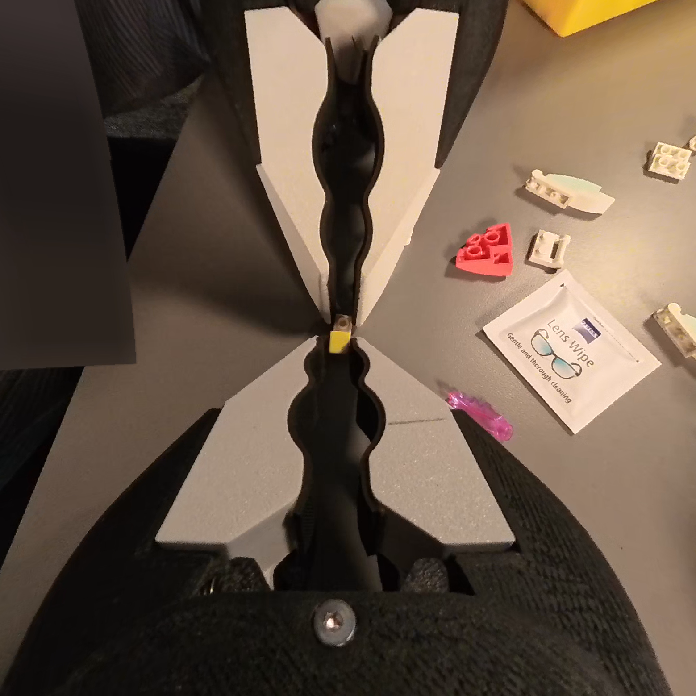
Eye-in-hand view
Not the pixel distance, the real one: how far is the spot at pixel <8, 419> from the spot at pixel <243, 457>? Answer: about 19.9 centimetres
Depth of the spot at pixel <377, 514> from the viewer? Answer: about 6.8 centimetres
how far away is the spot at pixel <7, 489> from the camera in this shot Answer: about 20.8 centimetres
